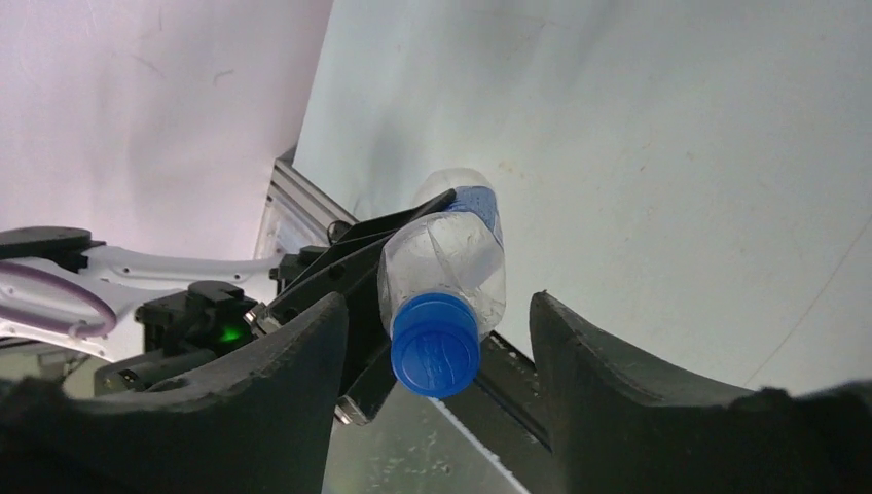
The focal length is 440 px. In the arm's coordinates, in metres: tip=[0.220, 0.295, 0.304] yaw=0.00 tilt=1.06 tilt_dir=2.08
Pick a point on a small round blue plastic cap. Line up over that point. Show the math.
Small round blue plastic cap: at (434, 347)
Where the gripper would land: (675, 262)
Gap right in the image ≈ 0.002 m
Gap up in the image ≈ -0.015 m
Image right, in the arm's axes = (cos(yaw), sin(yaw)) = (cos(0.00), sin(0.00)) = (1.000, 0.000)
Image up, in the arm's axes = (-sin(yaw), cos(yaw)) = (0.000, 1.000)
Move = gap right · image right + gap up · image up = 0.002 · (1.000, 0.000) + (-0.015) · (0.000, 1.000) = (0.002, -0.015) m
Goal = tip + move = (0.220, 0.295) + (0.002, -0.015) = (0.222, 0.280) m
Distance to move = √(0.002² + (-0.015)²) = 0.015 m
Lined up before the move (within 0.02 m)? 0.015 < 0.02, so yes
